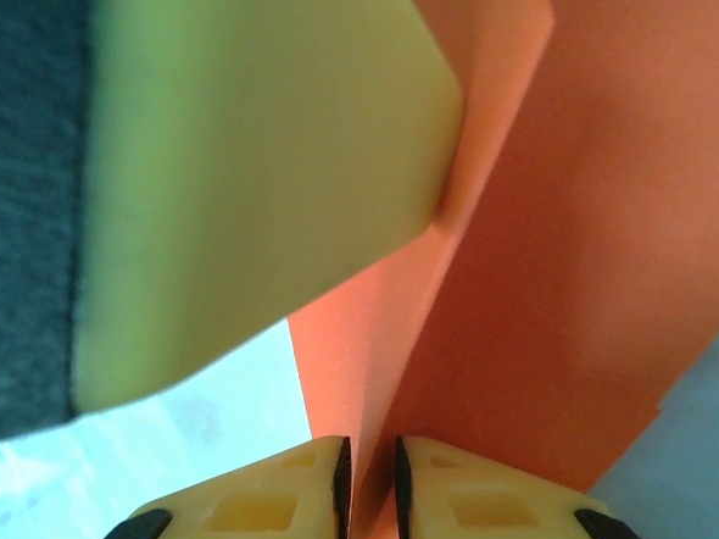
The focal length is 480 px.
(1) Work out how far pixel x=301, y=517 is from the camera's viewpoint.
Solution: 63 mm
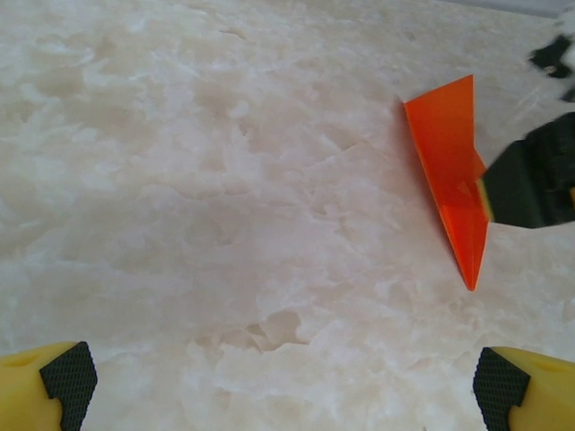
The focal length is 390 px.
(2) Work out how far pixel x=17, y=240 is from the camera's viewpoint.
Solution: 265 mm
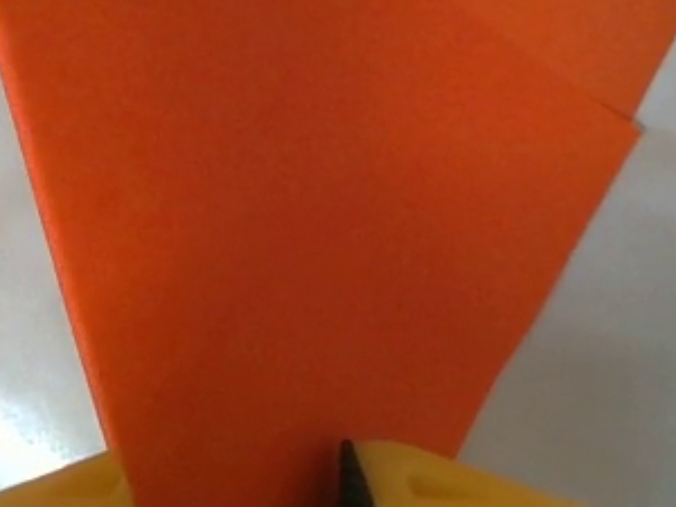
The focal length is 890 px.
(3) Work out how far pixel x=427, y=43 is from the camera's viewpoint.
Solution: 99 mm
